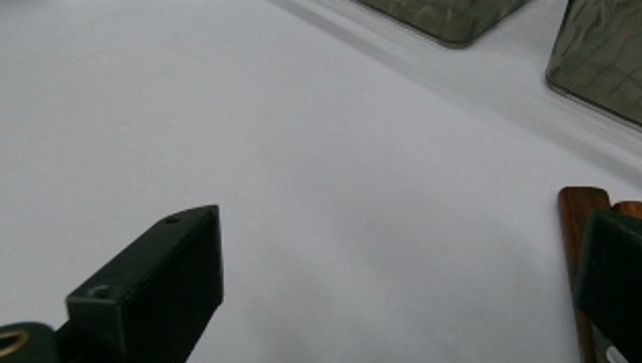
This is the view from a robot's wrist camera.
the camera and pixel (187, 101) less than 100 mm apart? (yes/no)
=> No.
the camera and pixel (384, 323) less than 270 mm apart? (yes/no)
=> Yes.
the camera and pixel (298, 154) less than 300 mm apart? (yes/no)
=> Yes.
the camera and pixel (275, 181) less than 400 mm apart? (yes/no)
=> Yes.
